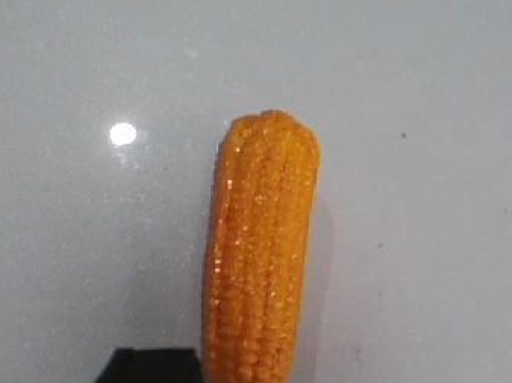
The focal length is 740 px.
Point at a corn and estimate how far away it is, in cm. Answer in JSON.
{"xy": [268, 156], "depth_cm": 32.3}
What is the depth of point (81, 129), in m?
0.365
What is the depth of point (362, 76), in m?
0.402
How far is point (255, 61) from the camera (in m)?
0.397
